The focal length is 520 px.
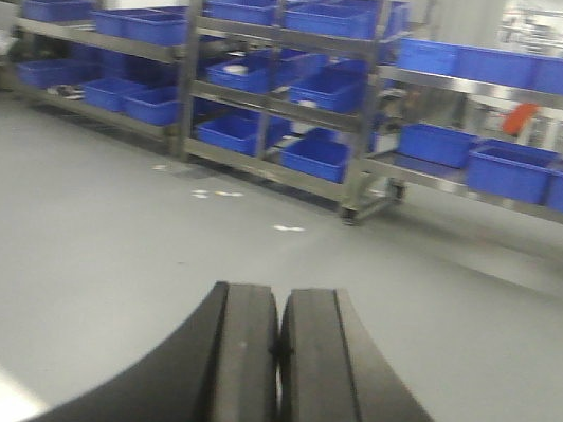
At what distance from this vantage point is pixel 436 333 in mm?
1958

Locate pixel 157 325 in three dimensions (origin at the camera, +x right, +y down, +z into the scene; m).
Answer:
(-0.419, 0.385, 1.773)

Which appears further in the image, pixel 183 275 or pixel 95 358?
pixel 183 275

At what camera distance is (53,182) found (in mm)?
2974

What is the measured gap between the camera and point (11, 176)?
9.643ft

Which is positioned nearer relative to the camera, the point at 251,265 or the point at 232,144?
the point at 251,265

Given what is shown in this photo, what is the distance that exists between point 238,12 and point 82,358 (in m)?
2.291

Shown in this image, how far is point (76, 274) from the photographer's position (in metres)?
2.011

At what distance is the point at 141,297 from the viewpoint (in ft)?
6.300

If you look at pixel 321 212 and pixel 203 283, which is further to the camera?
pixel 321 212

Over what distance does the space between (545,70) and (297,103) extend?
126.2 centimetres

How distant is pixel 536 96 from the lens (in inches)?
93.56

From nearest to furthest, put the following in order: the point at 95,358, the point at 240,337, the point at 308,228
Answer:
the point at 240,337
the point at 95,358
the point at 308,228

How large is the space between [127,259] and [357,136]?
1.371 meters

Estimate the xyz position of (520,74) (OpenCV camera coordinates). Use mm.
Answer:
(1089, -625, 2422)

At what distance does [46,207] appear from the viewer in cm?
260.4

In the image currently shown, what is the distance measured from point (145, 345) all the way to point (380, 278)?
3.577 feet

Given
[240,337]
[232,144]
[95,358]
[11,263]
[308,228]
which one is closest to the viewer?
[240,337]

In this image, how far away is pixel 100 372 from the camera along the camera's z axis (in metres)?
1.517

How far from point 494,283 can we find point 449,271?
198 millimetres

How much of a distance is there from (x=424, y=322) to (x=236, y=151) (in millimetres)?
1684

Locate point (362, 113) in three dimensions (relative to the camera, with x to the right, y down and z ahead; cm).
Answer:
(42.9, -51.7, 277.8)

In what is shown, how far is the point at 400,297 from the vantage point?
2.182 meters
